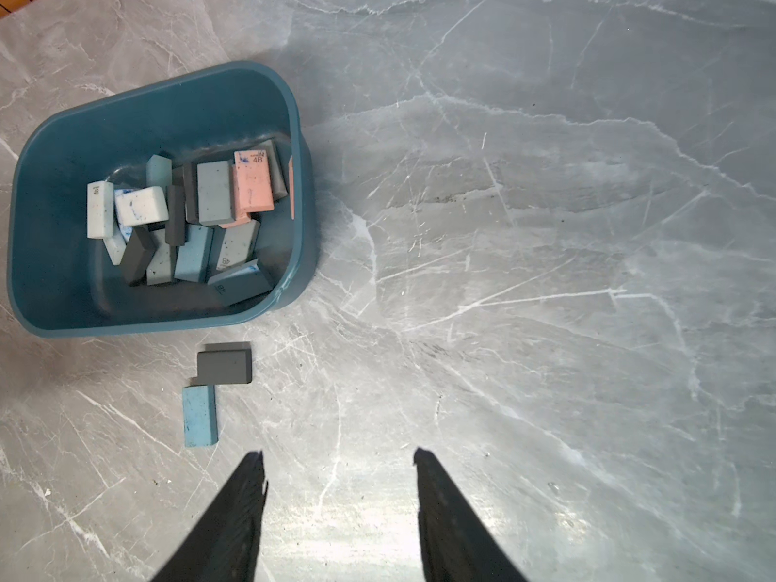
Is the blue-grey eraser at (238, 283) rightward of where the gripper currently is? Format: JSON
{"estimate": false}
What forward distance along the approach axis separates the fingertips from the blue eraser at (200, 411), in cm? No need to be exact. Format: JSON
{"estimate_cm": 13}
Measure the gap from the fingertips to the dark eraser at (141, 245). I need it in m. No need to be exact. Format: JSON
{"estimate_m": 0.25}
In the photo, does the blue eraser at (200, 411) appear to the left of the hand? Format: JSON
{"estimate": true}
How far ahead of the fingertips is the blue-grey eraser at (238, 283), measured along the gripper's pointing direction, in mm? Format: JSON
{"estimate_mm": 163}
